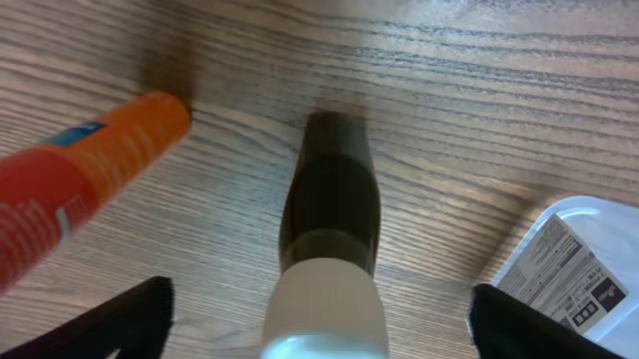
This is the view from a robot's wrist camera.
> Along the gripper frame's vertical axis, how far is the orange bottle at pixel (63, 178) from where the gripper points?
Up 33 mm.
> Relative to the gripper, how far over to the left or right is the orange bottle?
Left 71 mm.
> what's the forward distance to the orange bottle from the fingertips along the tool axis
10 mm.
